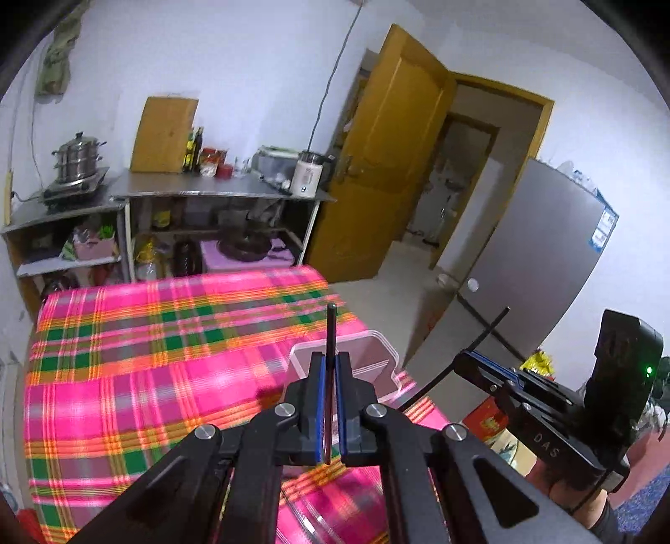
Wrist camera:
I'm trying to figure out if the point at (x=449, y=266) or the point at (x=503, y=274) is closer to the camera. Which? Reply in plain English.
That's the point at (x=503, y=274).
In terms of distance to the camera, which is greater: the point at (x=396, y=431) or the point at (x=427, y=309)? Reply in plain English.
My answer is the point at (x=427, y=309).
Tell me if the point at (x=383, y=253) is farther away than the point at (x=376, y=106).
Yes
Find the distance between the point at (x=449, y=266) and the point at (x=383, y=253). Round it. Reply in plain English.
Looks like 1.2 metres.
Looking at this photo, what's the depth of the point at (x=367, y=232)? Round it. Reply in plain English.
It's 1.9 metres away.
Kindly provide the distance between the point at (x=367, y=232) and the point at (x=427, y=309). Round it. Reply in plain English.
Just about 0.9 metres.
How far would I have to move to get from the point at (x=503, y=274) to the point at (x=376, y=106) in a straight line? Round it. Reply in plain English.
That's roughly 1.2 metres.
